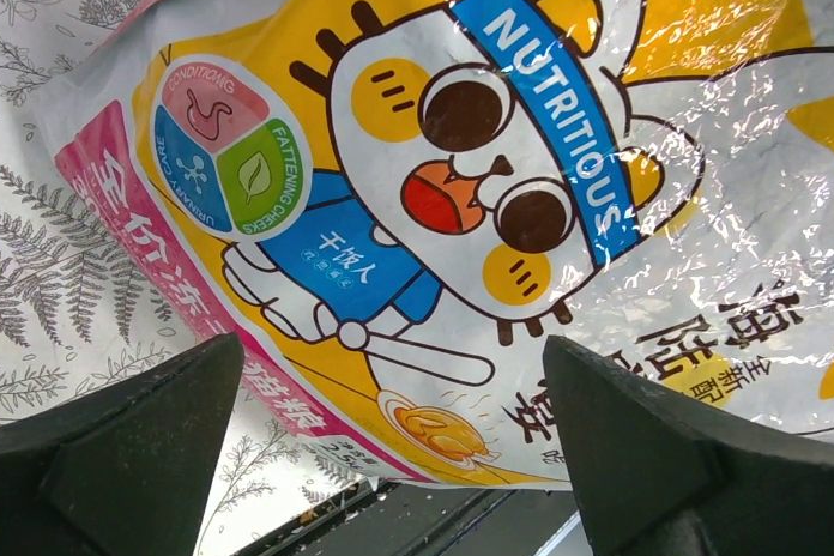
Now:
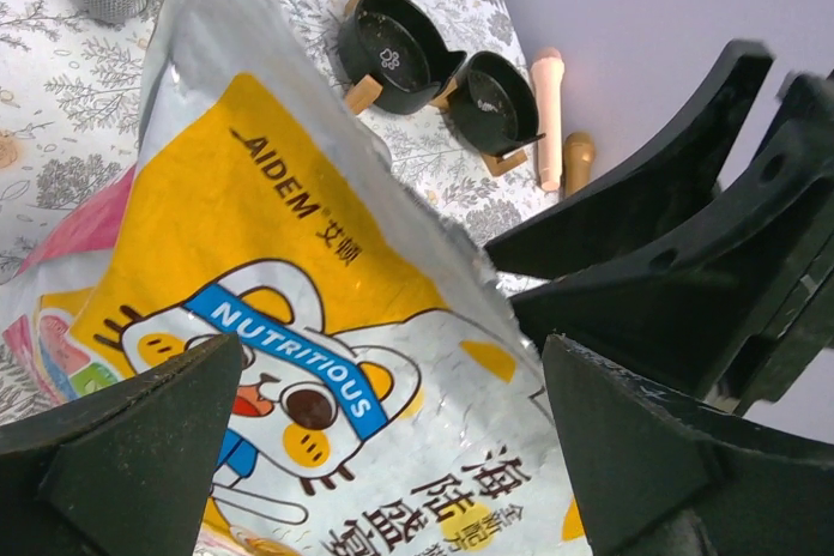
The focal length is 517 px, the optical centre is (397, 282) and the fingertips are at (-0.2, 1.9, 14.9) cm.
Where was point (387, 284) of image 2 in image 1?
[740, 2]
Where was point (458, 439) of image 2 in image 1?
[726, 265]
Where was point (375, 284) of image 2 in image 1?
[724, 0]
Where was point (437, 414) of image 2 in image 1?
[709, 229]
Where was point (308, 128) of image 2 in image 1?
out of view
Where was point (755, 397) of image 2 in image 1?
out of view
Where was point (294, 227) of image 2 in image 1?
out of view
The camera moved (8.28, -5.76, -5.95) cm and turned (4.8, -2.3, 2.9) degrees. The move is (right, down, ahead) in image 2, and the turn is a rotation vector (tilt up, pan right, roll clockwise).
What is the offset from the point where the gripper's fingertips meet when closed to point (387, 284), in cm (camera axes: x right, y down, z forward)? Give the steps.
In image 1: (740, 2)
Lens distortion: small
Corrected for the turn = (740, 2) rotated by (-4.8, 2.3, -2.9) degrees = (742, 32)
Disparity in x = 742 - 387 = 355 px
Pixels from centre = 742 - 397 = 345 px
Depth = (focal length * move right - pixels from centre * move ahead) / disparity = (517 * 8.28 - 345 * (-5.95)) / 355 = (4280.76 - (-2052.75)) / 355 = 6333.51 / 355 = 17.8 cm
Right of the camera = (x - centre x) * depth / focal length = (387 - 397) * 17.8 / 517 = -0.3 cm
Down from the camera = (y - centre y) * depth / focal length = (284 - 282) * 17.8 / 517 = 0.1 cm
From the fingertips = (right, down, depth) - fingertips = (-0.3, 0.1, 17.8) - (-0.2, 1.9, 14.9) = (-0.1, -1.8, 2.9) cm
If I closed now, would that point be between the fingertips? no
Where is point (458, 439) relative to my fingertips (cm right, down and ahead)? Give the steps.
In image 1: (726, 265)
Lens distortion: small
Corrected for the turn = (726, 265) rotated by (-4.8, 2.3, -2.9) degrees = (755, 291)
Disparity in x = 755 - 458 = 297 px
Pixels from centre = 755 - 397 = 358 px
Depth = (focal length * move right - pixels from centre * move ahead) / disparity = (517 * 8.28 - 358 * (-5.95)) / 297 = (4280.76 - (-2130.1)) / 297 = 6410.86 / 297 = 21.6 cm
Right of the camera = (x - centre x) * depth / focal length = (458 - 397) * 21.6 / 517 = 2.5 cm
Down from the camera = (y - centre y) * depth / focal length = (439 - 282) * 21.6 / 517 = 6.6 cm
From the fingertips = (right, down, depth) - fingertips = (2.5, 6.6, 21.6) - (-0.2, 1.9, 14.9) = (2.7, 4.7, 6.7) cm
If I closed now, would that point be between the fingertips? no
